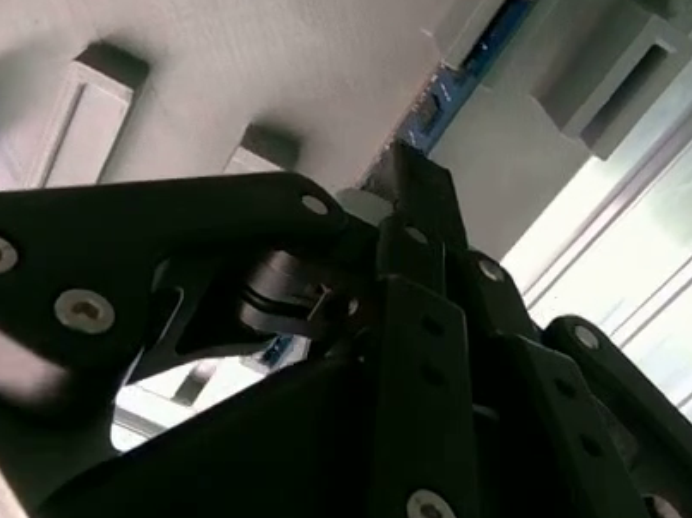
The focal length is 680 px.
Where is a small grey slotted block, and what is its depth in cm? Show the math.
Position in the image: (100, 86)
Opposite edges: (53, 109), (117, 138)
Apparent span = √((117 - 53)² + (138 - 109)²) = 70 px
True span ≈ 1.8 cm
Depth = focal length · true span / apparent span = 680 · 1.8 / 70 = 17.5 cm
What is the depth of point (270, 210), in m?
0.111
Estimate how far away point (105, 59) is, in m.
0.180
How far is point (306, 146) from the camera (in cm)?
19.8
